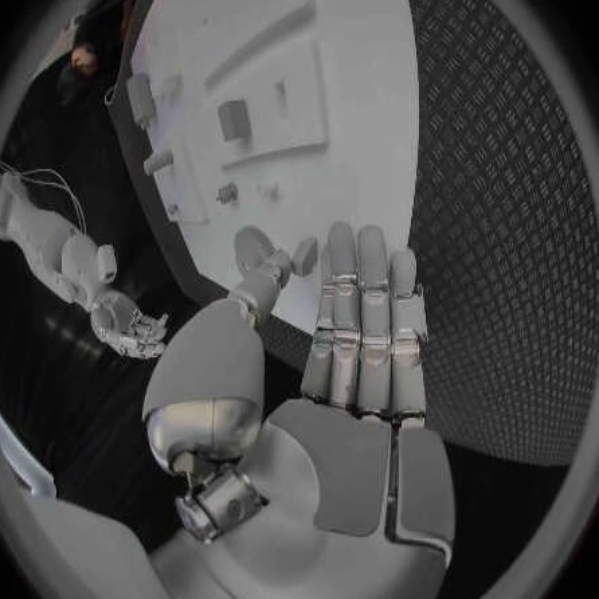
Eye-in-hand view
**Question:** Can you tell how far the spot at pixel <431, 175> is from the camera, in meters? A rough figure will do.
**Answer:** 0.07

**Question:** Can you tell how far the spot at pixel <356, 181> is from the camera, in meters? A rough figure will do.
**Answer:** 0.10

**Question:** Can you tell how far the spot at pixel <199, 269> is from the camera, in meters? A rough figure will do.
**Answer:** 0.35

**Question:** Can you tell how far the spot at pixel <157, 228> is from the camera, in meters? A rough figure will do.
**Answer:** 0.43

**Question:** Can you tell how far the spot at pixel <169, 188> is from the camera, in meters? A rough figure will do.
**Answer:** 0.21

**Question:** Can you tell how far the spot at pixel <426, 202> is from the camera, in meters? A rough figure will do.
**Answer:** 0.08

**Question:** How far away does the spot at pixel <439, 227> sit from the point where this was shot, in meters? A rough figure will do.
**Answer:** 0.08

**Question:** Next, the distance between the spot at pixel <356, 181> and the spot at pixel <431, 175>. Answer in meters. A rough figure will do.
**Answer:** 0.04

